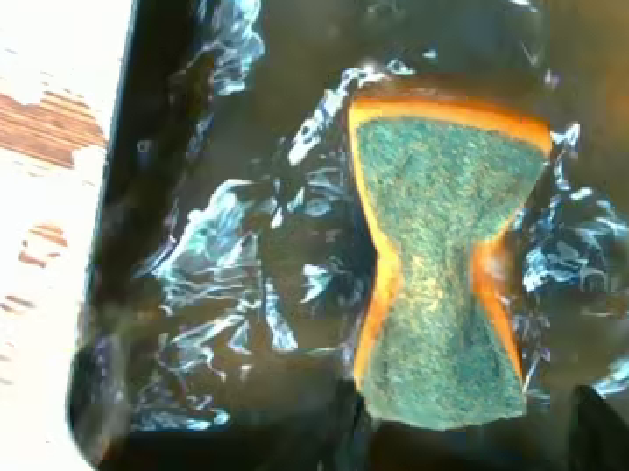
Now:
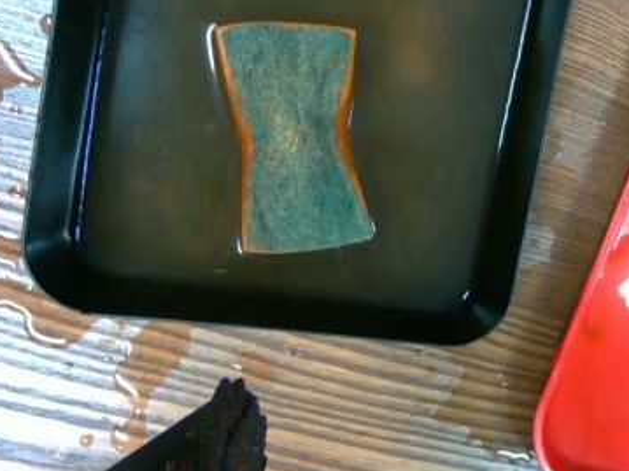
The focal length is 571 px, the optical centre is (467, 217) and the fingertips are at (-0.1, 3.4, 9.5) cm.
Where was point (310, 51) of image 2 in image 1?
[480, 169]
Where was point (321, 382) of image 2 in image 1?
out of view
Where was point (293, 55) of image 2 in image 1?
[454, 169]
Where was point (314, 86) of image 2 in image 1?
[474, 215]
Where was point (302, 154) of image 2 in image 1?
[444, 312]
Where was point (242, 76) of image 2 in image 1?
[378, 192]
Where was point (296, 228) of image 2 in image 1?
[423, 401]
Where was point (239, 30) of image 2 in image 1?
[380, 129]
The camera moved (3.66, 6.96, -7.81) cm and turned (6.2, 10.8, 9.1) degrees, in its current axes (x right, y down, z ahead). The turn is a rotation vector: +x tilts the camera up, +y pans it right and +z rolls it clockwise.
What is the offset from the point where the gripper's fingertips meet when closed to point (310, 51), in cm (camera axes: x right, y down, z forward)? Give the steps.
Match in image 1: (480, 169)
Lens distortion: small
Corrected for the turn = (480, 169) rotated by (-6.2, -10.8, -9.1) degrees = (369, 238)
Parallax in y = 238 − 51 = 187 px
Pixels from centre = 238 − 217 = 21 px
Depth = (focal length × move down − pixels from centre × move ahead) ÷ parallax = (571 × 6.96 − 21 × (-7.81)) ÷ 187 = (3974.16 − (-164.01)) ÷ 187 = 4138.17 ÷ 187 = 22.1 cm
Right of the camera = (x − centre x) × depth ÷ focal length = (310 − 467) × 22.1 ÷ 571 = -6.1 cm
Down from the camera = (y − centre y) × depth ÷ focal length = (51 − 217) × 22.1 ÷ 571 = -6.4 cm
Offset = (right, down, depth) − fingertips = (-6.1, -6.4, 22.1) − (-0.1, 3.4, 9.5) = (-6.0, -9.8, 12.6) cm
Between the fingers? no
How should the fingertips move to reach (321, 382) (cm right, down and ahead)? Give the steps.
Match in image 1: out of view, so can't triangulate
Depth ≈ 27.4 cm
Right of the camera = (x − centre x) × depth ÷ focal length = (321 − 467) × 27.4 ÷ 571 = -7.0 cm
Down from the camera = (y − centre y) × depth ÷ focal length = (382 − 217) × 27.4 ÷ 571 = 7.9 cm
Offset = (right, down, depth) − fingertips = (-7.0, 7.9, 27.4) − (-0.1, 3.4, 9.5) = (-6.9, 4.5, 17.9) cm
Between the fingers? no
